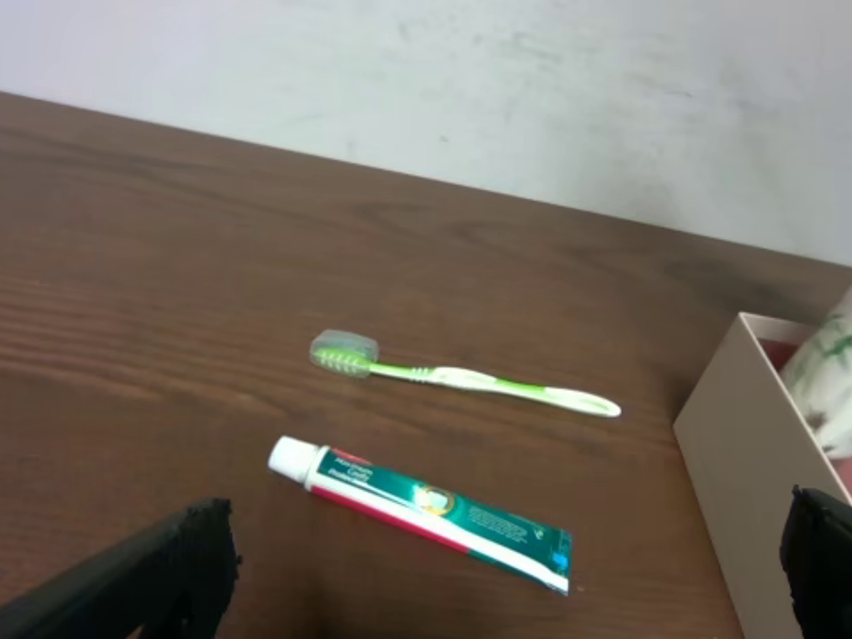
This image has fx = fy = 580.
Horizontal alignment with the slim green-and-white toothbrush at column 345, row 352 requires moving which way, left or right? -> left
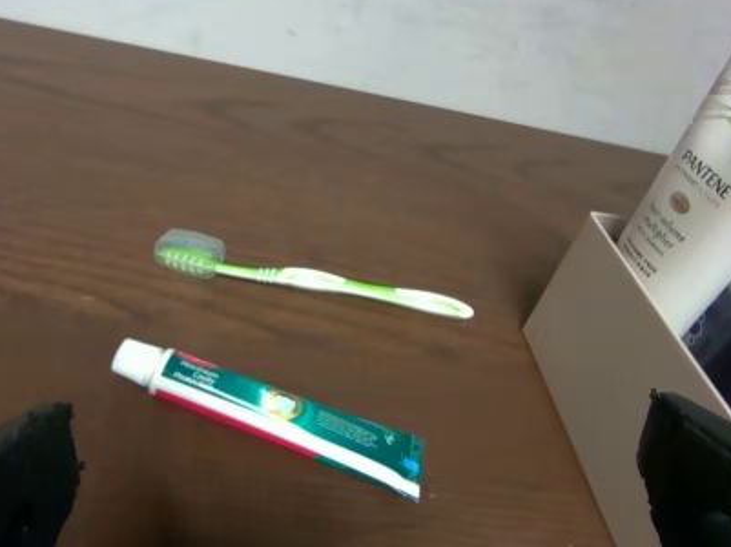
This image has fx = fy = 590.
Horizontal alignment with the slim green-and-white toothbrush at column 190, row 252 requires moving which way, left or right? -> left
